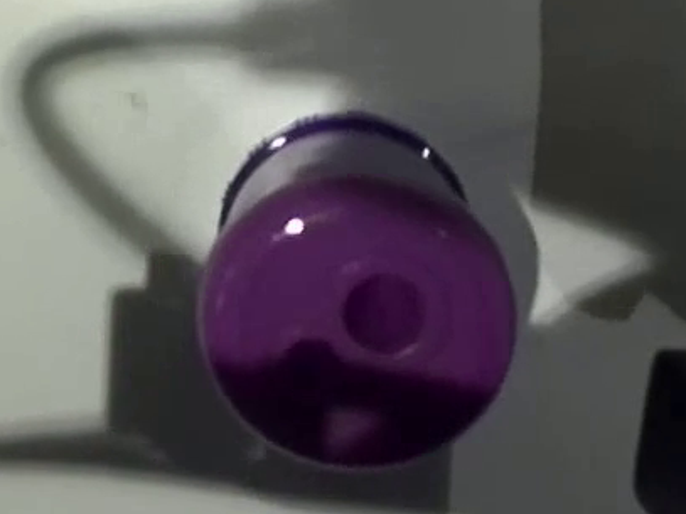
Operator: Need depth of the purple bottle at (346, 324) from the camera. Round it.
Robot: About 18 cm.
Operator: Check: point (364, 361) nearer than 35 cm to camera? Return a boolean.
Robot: True
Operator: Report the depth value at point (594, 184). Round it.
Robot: About 24 cm.
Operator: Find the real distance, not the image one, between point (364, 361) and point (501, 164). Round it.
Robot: About 7 cm.
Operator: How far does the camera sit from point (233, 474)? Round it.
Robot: About 25 cm.
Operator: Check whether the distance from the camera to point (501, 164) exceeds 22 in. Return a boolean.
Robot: False
